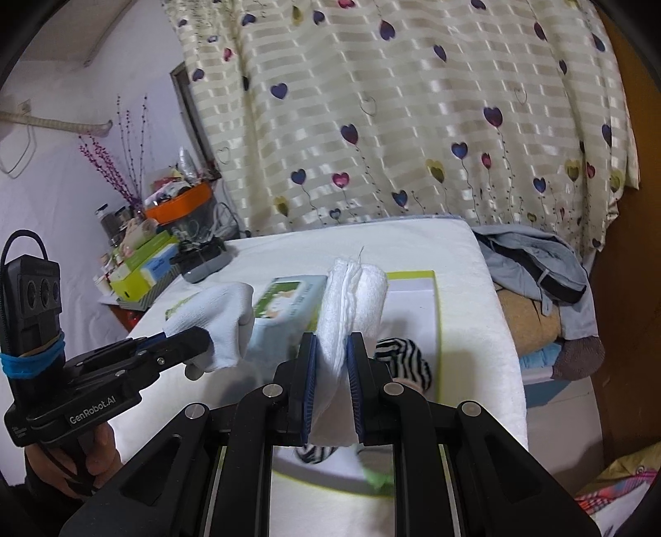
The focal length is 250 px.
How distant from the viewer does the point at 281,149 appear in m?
0.664

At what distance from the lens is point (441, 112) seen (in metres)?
0.503

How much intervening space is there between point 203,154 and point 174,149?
0.153 m

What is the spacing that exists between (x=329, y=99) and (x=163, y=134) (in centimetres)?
74.7

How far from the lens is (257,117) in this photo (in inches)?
24.32

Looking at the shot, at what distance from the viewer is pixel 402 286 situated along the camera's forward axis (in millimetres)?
353

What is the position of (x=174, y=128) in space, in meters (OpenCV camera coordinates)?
(-0.635, -0.610, 0.770)

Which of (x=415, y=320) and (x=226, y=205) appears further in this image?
(x=226, y=205)

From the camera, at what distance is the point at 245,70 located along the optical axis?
534mm

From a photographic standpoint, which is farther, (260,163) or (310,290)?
(260,163)

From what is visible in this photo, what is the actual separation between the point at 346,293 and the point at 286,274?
0.370 meters

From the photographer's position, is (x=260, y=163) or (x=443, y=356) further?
(x=260, y=163)

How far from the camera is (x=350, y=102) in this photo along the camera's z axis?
0.545 m

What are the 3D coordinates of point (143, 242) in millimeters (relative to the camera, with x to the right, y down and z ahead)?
(-649, -119, 712)

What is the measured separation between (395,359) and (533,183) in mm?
703

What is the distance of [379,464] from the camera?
0.588 ft

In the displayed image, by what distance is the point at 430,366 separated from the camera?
25.0cm
